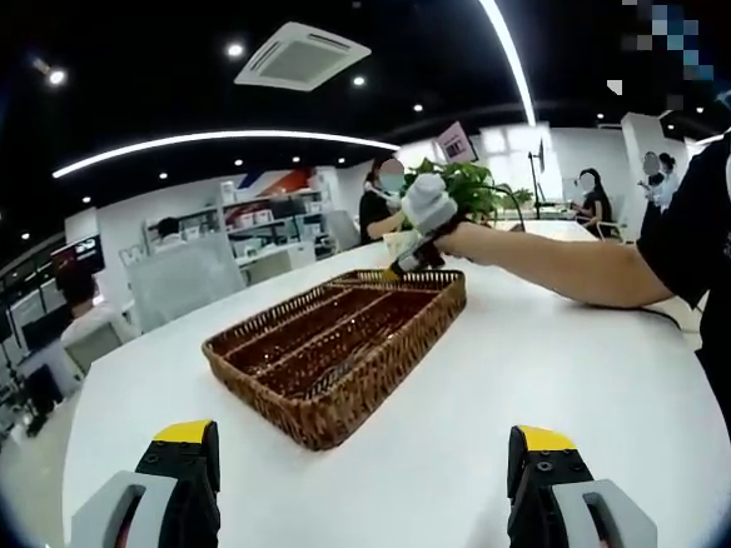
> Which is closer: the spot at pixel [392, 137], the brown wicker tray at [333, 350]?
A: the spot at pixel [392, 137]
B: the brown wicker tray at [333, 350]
B
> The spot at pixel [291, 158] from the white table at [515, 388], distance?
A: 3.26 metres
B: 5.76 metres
B
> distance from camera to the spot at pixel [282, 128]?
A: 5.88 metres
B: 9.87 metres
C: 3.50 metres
C
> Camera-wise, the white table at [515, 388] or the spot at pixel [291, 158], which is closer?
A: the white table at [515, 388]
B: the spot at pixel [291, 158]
A
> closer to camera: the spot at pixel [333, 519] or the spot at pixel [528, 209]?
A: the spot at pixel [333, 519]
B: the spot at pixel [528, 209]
A
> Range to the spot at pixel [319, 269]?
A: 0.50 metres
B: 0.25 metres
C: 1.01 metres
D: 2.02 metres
C
